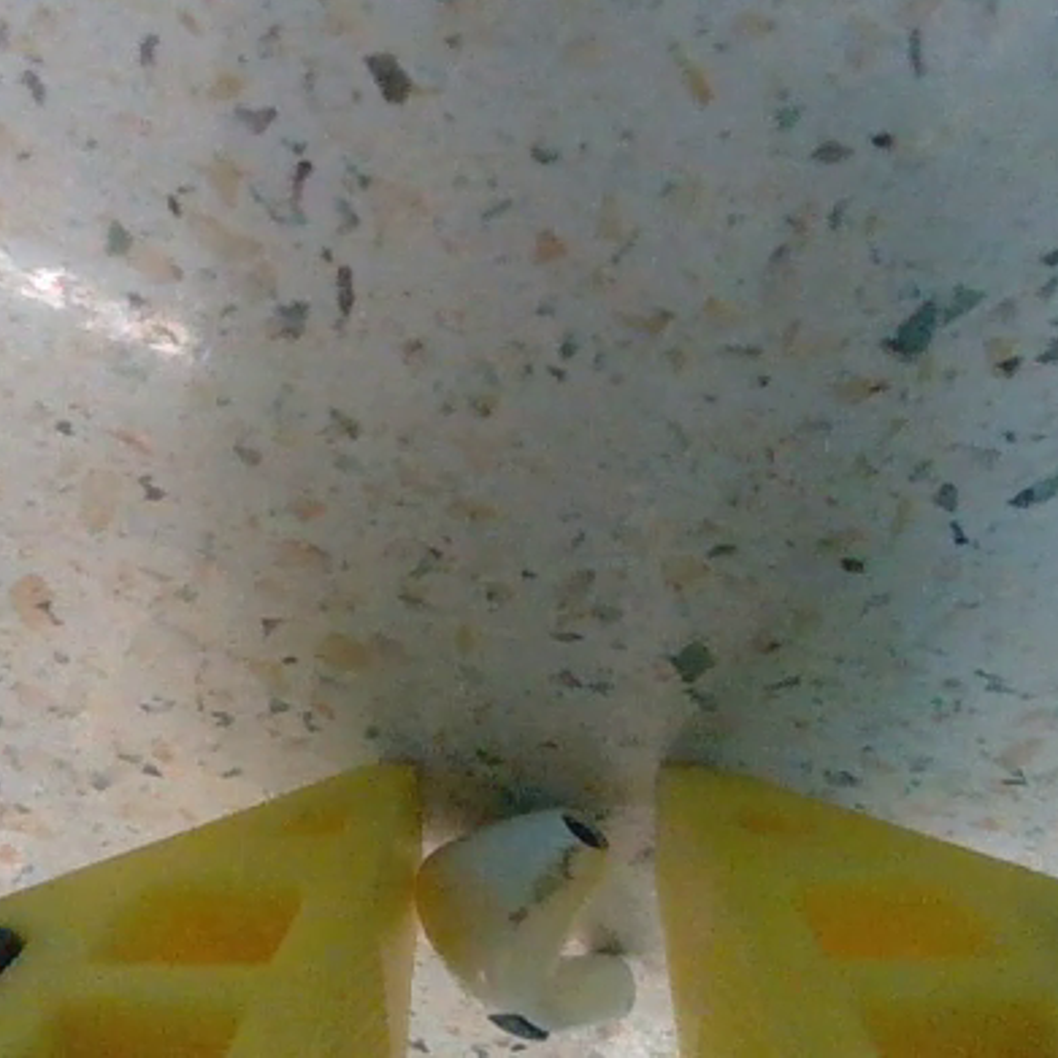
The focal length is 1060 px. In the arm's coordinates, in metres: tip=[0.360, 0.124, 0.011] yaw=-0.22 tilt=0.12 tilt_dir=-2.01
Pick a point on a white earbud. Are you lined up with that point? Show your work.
White earbud: pixel (515, 921)
Going straight down, the gripper lands at: (539, 812)
Gap right in the image ≈ -0.002 m
Gap up in the image ≈ 0.000 m
Image right, in the arm's axes = (cos(yaw), sin(yaw)) = (cos(-0.22), sin(-0.22)) = (0.976, -0.218)
Image up, in the arm's axes = (-sin(yaw), cos(yaw)) = (0.218, 0.976)
Move = gap right * image right + gap up * image up = -0.002 * (0.976, -0.218) + 0.000 * (0.218, 0.976) = (-0.002, 0.000) m
Goal = tip + move = (0.360, 0.124) + (-0.002, 0.000) = (0.358, 0.124) m
Length of the move = sqrt((-0.002)^2 + 0.000^2) = 0.002 m
Lined up (within 0.02 m)? 0.002 < 0.02, so yes
